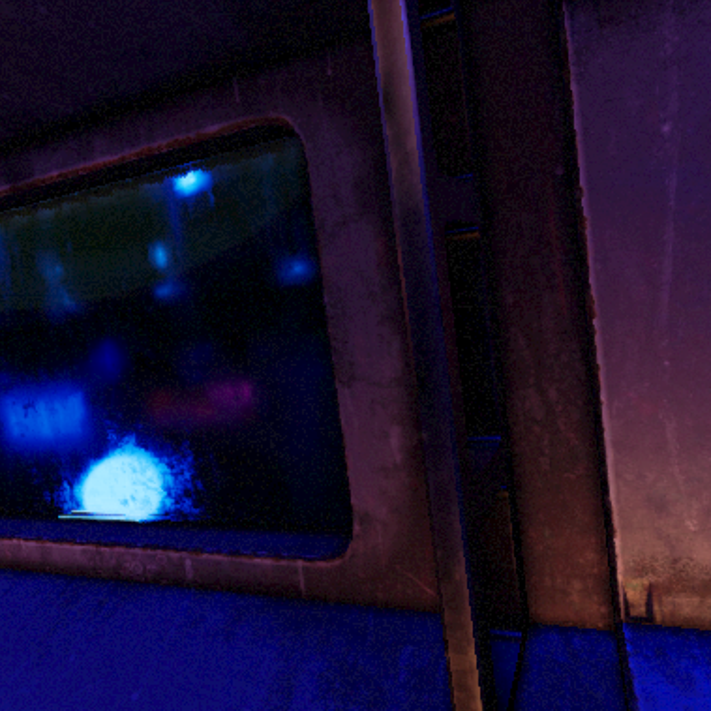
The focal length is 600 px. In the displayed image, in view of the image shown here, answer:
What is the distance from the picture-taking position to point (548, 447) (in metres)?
1.40

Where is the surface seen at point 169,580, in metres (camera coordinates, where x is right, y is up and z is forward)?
(-0.57, -0.68, 1.77)

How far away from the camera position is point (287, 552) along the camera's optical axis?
5.43 feet

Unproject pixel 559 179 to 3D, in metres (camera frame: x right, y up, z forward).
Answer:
(0.41, 0.37, 1.31)

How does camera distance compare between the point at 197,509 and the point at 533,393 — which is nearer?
the point at 533,393

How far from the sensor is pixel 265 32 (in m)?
1.33

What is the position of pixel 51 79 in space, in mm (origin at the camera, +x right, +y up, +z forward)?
(-771, 698, 1408)

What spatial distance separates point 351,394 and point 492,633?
2.01ft

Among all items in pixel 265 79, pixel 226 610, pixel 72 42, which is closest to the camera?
pixel 72 42

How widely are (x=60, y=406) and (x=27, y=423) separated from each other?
0.19 meters

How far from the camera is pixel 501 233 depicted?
1360 mm

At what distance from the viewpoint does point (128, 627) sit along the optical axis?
1.64m

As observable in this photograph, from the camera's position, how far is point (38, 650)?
1.60 metres

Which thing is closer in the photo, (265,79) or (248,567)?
(265,79)

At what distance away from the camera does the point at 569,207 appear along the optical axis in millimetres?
1317

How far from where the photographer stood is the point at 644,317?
1.20 m

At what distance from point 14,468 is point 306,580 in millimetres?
1287

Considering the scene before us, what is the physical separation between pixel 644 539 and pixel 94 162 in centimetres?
163

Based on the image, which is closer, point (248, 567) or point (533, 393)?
point (533, 393)

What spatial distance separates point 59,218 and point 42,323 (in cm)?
38

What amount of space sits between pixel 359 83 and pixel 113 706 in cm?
160

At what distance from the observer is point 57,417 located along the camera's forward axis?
6.69ft

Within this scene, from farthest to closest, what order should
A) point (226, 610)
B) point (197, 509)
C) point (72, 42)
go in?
point (197, 509)
point (226, 610)
point (72, 42)
